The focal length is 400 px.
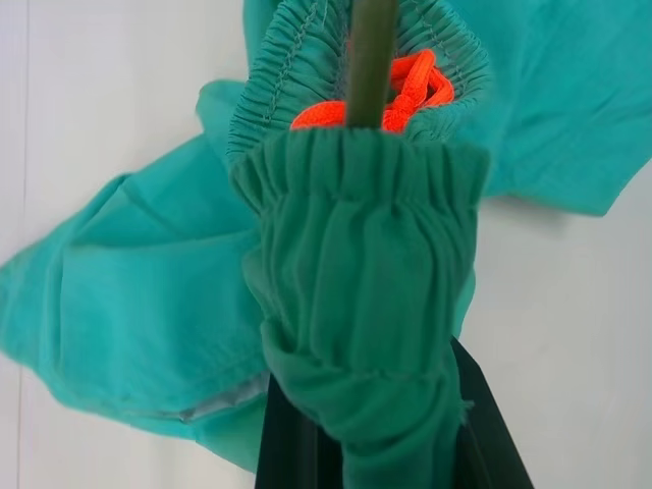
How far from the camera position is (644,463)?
174 mm

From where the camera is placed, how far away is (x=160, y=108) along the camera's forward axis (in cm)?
22.1

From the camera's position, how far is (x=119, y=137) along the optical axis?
22.7cm

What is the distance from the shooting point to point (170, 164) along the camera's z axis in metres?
0.185

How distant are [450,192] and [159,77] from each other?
0.214 meters

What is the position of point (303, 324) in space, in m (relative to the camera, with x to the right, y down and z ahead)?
(-0.003, 0.011, 0.059)

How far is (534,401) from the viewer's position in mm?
176

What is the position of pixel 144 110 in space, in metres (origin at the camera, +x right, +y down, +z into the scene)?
(-0.103, -0.077, 0.224)

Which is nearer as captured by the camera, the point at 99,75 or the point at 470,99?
the point at 470,99

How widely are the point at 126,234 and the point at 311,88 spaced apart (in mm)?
120

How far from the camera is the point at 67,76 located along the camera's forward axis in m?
0.234

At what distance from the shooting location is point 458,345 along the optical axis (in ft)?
0.243

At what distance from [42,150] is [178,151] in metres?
0.115

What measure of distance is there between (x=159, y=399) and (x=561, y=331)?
0.568 feet

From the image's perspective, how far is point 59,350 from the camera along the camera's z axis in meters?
0.182

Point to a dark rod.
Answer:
[370, 61]

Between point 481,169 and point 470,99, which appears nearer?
point 481,169

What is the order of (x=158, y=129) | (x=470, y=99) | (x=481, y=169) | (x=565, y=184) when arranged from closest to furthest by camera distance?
1. (x=481, y=169)
2. (x=470, y=99)
3. (x=565, y=184)
4. (x=158, y=129)
